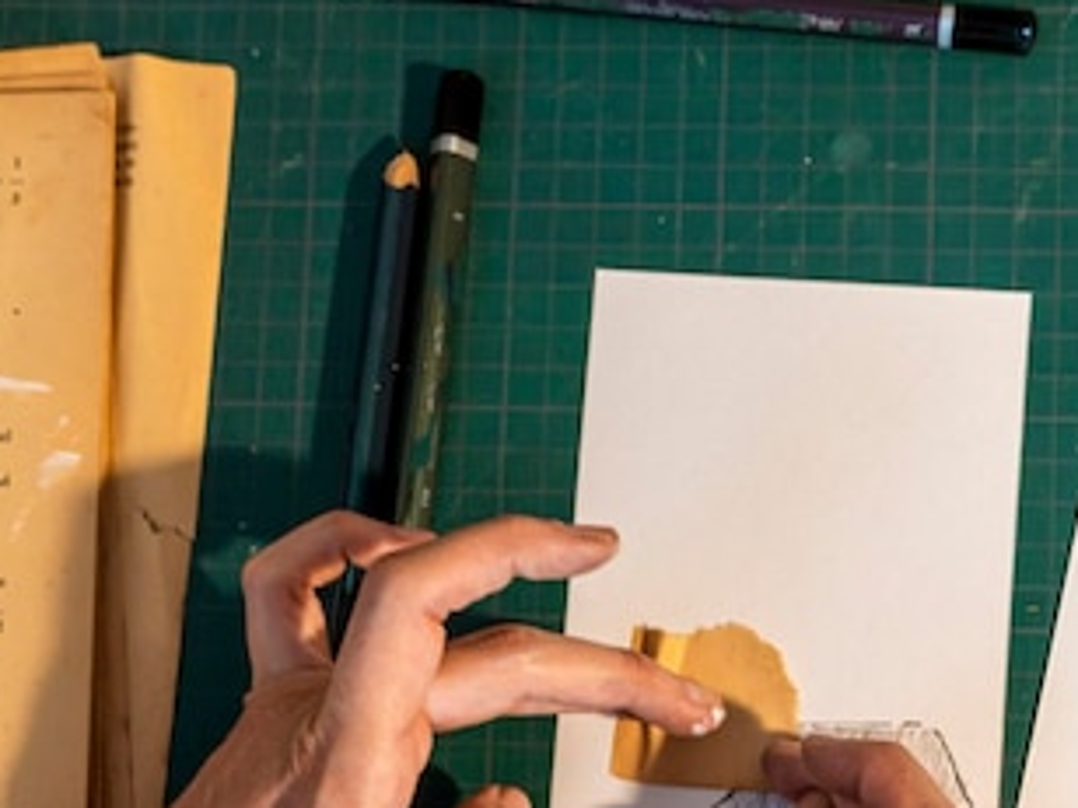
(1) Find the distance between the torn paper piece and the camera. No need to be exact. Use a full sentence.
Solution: The distance between the lens and the torn paper piece is 46 cm.
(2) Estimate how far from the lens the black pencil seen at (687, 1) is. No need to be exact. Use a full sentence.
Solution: From the viewpoint of this photo, the black pencil seen at (687, 1) is 48 cm away.
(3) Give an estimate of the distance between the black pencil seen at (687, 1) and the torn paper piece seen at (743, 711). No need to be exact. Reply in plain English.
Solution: Straight-line distance, the black pencil seen at (687, 1) to the torn paper piece seen at (743, 711): 17 cm.
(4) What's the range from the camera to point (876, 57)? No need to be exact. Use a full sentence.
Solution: From the viewpoint of this photo, point (876, 57) is 48 cm away.
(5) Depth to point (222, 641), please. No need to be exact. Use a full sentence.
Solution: The camera depth at point (222, 641) is 48 cm.
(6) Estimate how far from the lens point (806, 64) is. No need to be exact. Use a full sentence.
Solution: The z-distance from the camera to point (806, 64) is 48 cm.
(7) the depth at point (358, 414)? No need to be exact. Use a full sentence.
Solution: Seen from the camera, point (358, 414) lies at a depth of 47 cm.
